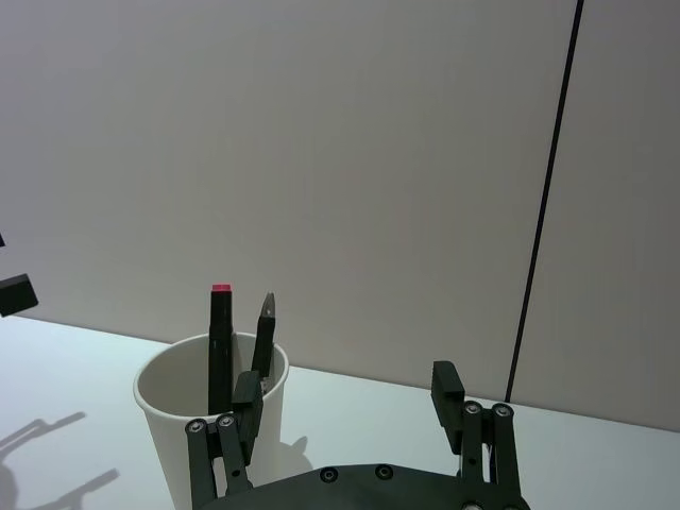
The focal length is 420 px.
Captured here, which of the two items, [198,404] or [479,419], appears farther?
[198,404]

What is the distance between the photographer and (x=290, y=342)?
1.487 feet

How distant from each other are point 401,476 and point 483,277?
11.00 inches

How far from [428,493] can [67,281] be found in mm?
547

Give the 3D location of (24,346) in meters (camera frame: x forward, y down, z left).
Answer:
(0.462, 0.102, 0.347)

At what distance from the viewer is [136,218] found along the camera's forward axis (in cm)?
45.0

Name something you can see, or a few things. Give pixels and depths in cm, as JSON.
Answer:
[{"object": "pen holder", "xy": [175, 430], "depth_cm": 20.3}]

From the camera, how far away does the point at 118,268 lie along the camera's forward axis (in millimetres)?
485

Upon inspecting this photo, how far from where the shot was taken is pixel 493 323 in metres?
0.372

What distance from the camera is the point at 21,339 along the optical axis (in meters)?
0.475

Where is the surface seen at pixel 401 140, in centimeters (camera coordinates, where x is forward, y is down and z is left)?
(33.6, -9.2, -5.2)

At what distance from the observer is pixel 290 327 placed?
1.458 feet

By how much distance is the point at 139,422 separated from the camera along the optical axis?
361mm

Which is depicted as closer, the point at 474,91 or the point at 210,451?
the point at 210,451

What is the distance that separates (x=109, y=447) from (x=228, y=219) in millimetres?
222

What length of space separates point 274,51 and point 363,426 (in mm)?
323

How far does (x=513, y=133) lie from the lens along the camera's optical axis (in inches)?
12.19

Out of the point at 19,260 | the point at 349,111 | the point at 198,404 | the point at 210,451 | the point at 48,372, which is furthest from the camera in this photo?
the point at 19,260
